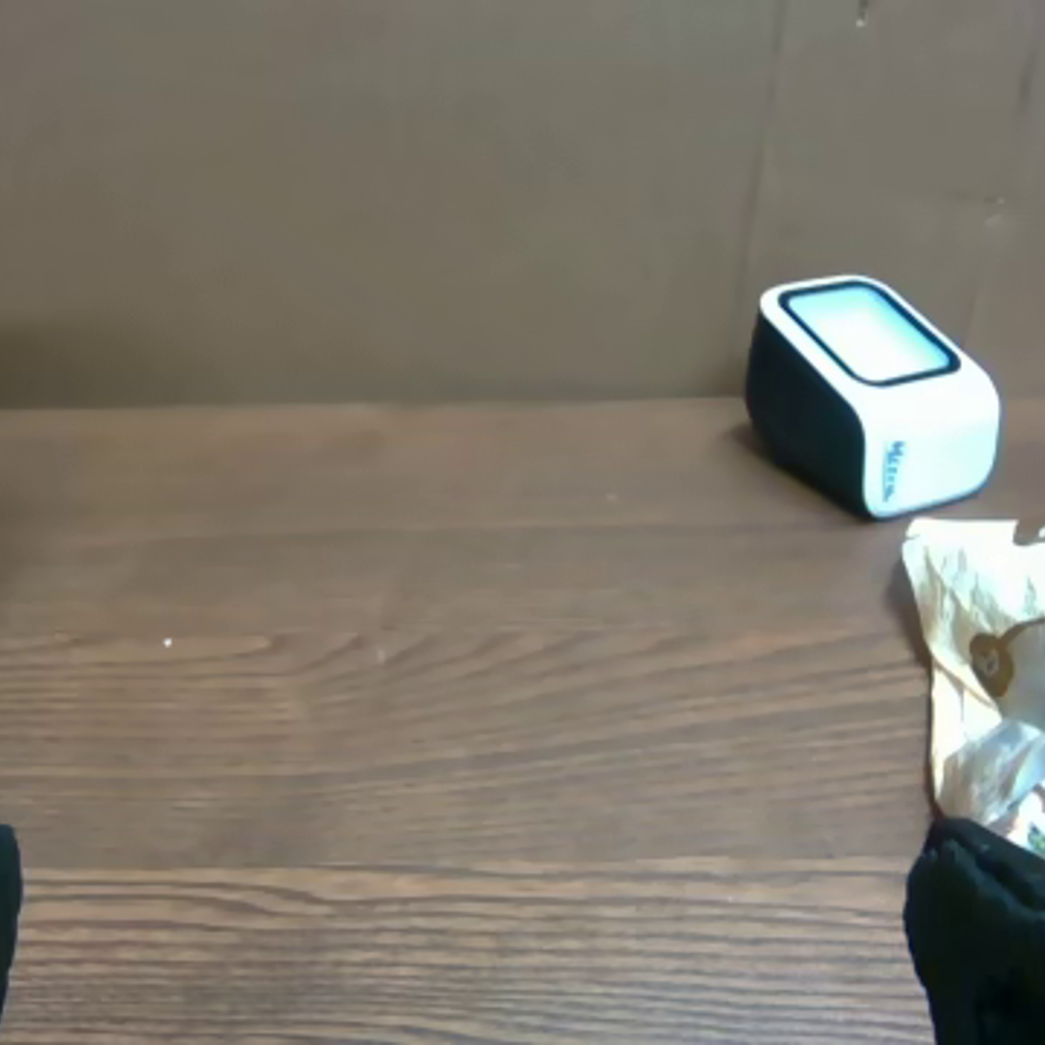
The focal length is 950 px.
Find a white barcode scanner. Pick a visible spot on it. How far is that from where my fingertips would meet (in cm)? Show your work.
Where the fingertips would meet: pixel (443, 857), depth ~ 9.5 cm
White barcode scanner: pixel (872, 402), depth ~ 45.8 cm
Forward = object depth - fingertip depth = 45.8 - 9.5 = 36.3 cm
Right of the fingertips ~ 20.5 cm
Down from the fingertips ~ -9.3 cm
Straight-line distance = sqrt(forward**2 + right**2 + down**2) = sqrt(36.3**2 + 20.5**2 + (-9.3)**2) = 42.7 cm
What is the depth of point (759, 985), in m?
0.262
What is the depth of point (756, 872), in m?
0.296
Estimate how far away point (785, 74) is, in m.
0.528
